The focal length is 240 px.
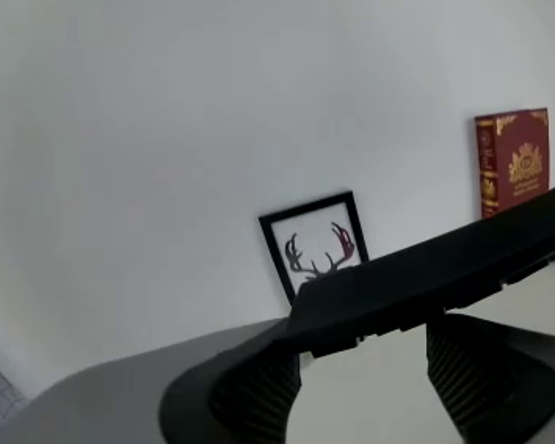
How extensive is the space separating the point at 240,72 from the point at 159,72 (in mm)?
126

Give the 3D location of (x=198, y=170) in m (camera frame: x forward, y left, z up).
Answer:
(0.367, 0.122, 0.076)

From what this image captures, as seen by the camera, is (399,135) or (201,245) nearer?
(399,135)

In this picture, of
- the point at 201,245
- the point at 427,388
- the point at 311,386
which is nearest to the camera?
the point at 427,388

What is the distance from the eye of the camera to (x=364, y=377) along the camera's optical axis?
281 millimetres

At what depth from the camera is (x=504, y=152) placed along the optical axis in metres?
0.276

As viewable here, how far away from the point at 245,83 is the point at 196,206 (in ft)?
0.650

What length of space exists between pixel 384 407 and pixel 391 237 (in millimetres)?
271

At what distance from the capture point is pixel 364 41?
28.4cm

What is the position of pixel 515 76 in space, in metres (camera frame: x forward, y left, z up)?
(0.260, -0.458, 0.297)

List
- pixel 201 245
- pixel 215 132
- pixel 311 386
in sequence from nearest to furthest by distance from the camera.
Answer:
pixel 311 386, pixel 215 132, pixel 201 245

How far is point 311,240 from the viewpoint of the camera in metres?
0.385

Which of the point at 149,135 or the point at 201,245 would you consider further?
the point at 201,245

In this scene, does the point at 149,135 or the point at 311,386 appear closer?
the point at 311,386

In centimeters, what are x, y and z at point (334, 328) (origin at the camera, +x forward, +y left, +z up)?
(7.2, -1.7, -3.5)

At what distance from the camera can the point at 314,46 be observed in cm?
29.4

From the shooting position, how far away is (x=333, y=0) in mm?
265

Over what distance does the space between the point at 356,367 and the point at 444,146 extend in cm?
39.2

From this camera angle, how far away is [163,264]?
1.383ft

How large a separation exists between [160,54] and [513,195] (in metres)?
0.659

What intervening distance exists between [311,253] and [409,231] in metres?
0.187

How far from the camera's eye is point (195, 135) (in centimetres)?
34.9

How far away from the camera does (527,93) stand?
0.267 metres
